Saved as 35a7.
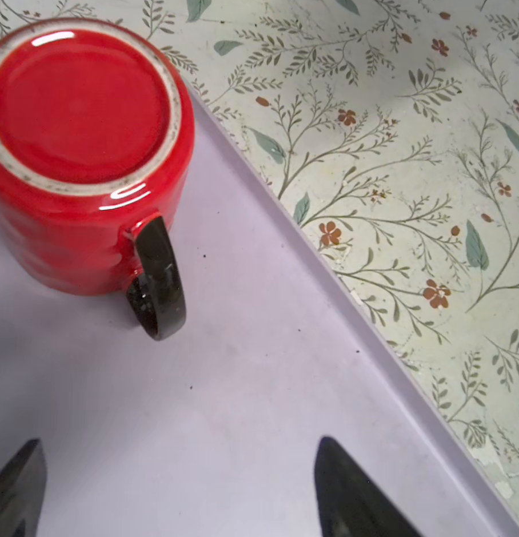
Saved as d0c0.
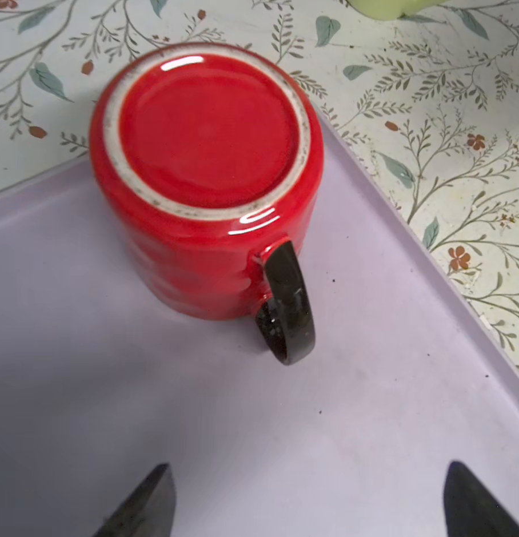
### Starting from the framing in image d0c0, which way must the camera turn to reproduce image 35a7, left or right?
Right

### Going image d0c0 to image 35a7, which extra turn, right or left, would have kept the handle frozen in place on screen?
Left

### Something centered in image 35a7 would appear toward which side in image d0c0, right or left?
Right

